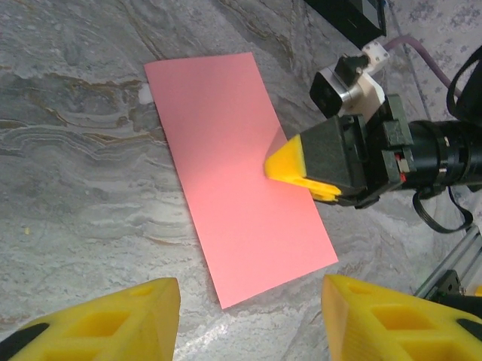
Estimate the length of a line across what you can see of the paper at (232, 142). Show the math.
Actual span ≈ 20.9 cm
Edge pixels: (204, 57), (279, 284)
Span in the image = √((279 - 204)² + (284 - 57)²) = 239 px
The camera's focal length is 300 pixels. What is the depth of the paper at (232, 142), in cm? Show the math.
Depth = focal length × actual span / span in the image = 300 × 20.9 / 239 = 26.2 cm
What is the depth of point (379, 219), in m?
0.394
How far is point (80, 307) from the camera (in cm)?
7.1
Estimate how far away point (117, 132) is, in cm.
20.6
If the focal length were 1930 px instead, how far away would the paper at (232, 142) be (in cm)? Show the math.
Depth = focal length × actual span / span in the image = 1930 × 20.9 / 239 = 168.8 cm
